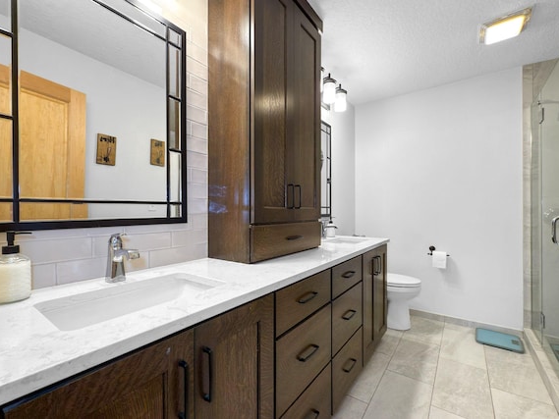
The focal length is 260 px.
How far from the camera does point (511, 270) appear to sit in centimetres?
235

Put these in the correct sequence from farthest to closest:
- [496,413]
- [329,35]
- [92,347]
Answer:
[329,35] → [496,413] → [92,347]

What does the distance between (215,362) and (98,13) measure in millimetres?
1334

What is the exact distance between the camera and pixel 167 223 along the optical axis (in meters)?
1.25

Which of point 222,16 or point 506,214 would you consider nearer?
point 222,16

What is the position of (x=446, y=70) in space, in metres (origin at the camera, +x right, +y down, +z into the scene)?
(1.56, -1.30, 2.40)

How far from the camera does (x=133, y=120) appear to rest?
115 cm

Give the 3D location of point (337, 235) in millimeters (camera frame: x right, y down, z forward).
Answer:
(615, 279, 2750)

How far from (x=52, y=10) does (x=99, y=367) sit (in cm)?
116

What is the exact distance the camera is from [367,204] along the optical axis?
3.16 metres

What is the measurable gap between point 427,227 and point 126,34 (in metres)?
2.92

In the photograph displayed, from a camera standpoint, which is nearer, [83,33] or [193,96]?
[83,33]

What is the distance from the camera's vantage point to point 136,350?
574 millimetres

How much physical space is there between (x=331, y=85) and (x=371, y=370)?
2272 millimetres

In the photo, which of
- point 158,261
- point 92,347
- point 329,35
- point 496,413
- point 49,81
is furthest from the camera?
point 329,35

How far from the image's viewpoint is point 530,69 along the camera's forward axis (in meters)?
2.29

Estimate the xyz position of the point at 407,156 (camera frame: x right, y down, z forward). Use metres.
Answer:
(1.43, -0.59, 2.89)

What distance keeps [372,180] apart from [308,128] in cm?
171

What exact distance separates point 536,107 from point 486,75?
0.55 metres

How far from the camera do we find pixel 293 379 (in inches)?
40.9

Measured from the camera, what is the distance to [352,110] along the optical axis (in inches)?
127

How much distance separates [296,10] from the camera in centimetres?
154

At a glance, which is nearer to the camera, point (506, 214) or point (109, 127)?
point (109, 127)
